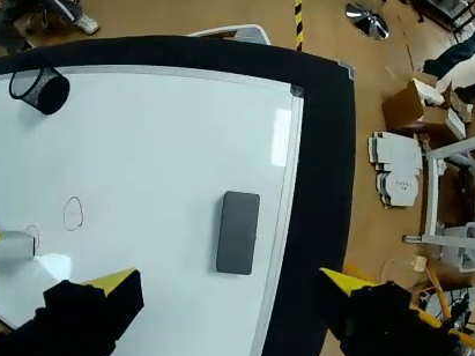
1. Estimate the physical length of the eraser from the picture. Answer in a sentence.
That's around 4.2 inches.
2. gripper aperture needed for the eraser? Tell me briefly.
Just about 2.0 inches.
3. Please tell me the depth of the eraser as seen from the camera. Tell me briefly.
Around 12.4 inches.
